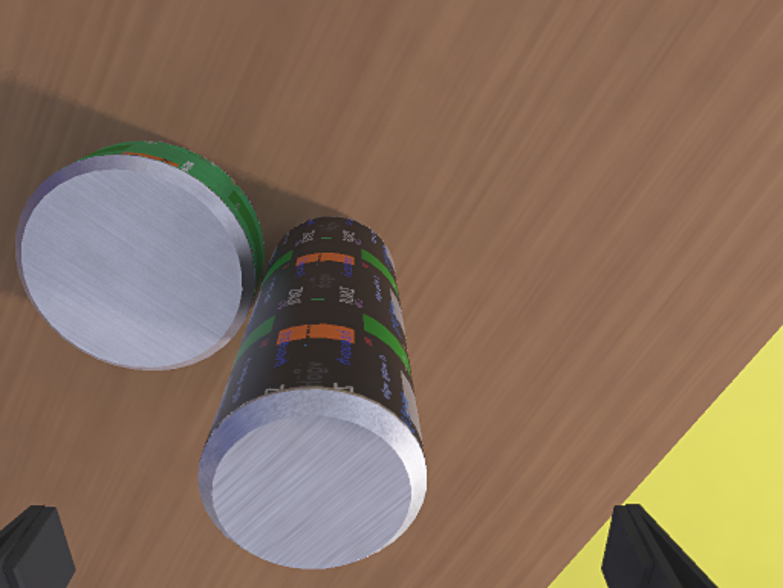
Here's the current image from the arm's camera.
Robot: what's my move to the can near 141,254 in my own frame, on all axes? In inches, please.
left by 3.1 inches, up by 0.6 inches, forward by 4.5 inches
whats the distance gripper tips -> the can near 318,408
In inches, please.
about 1.0 inches
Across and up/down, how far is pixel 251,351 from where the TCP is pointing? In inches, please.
left by 1.0 inches, up by 0.5 inches
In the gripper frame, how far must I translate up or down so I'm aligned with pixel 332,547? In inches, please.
down by 0.9 inches
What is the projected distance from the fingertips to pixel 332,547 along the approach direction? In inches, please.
about 0.7 inches
